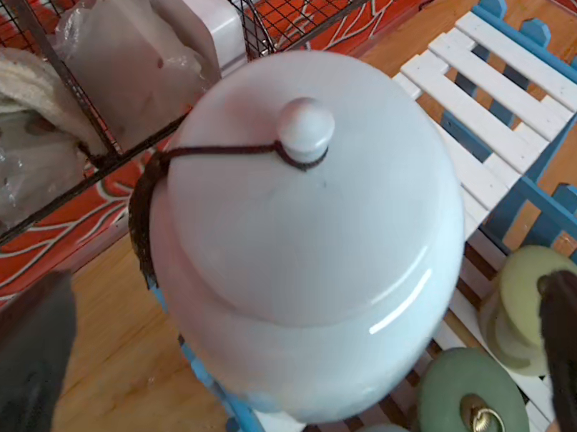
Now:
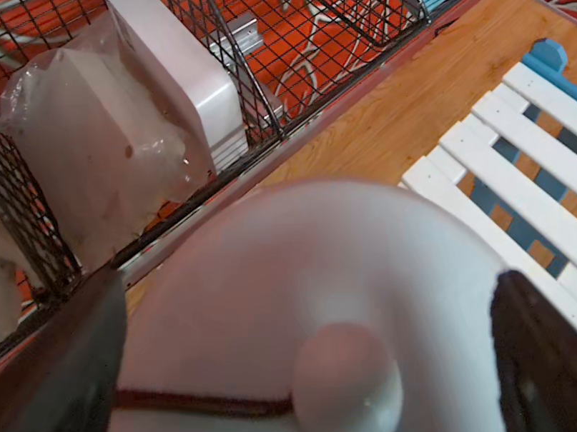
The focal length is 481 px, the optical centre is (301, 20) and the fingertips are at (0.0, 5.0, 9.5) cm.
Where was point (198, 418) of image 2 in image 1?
[222, 156]
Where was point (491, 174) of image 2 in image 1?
[441, 94]
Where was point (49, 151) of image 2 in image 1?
[95, 68]
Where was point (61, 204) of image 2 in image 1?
[106, 107]
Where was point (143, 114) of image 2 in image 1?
[169, 39]
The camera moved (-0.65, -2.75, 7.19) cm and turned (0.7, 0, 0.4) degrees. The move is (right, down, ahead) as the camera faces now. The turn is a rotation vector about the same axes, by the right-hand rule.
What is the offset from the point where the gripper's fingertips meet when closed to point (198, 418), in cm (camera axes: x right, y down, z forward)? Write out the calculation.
In image 1: (222, 156)
Lens distortion: small
Corrected for the turn = (222, 156) rotated by (-0.7, 0, -0.4) degrees = (223, 163)
Parallax in y = 163 - 418 = -255 px
Pixels from centre = 163 - 20 = 143 px
Depth = (focal length * move down - pixels from centre * move ahead) / parallax = (481 * (-2.75) - 143 * 7.19) / (-255) = (-1322.75 - 1028.17) / (-255) = -2350.92 / (-255) = 9.2 cm
Right of the camera ~ -2.0 cm
Down from the camera ~ 7.2 cm
From the fingertips = (right, down, depth) - fingertips = (-2.0, 7.2, 9.2) - (0.0, 5.0, 9.5) = (-2.0, 2.2, -0.3) cm
Would closing now pinch that exact spot? maybe
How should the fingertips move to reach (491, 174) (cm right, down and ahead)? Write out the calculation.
In image 1: (441, 94)
Lens distortion: small
Corrected for the turn = (441, 94) rotated by (-0.7, 0, -0.4) degrees = (442, 99)
Parallax in y = 99 - 174 = -75 px
Pixels from centre = 99 - 20 = 79 px
Depth = (focal length * move down - pixels from centre * move ahead) / parallax = (481 * (-2.75) - 79 * 7.19) / (-75) = (-1322.75 - 568.01) / (-75) = -1890.76 / (-75) = 25.2 cm
Right of the camera ~ 9.9 cm
Down from the camera ~ 7.6 cm
From the fingertips = (right, down, depth) - fingertips = (9.9, 7.6, 25.2) - (0.0, 5.0, 9.5) = (9.9, 2.6, 15.7) cm
Would closing now pinch that exact spot? no
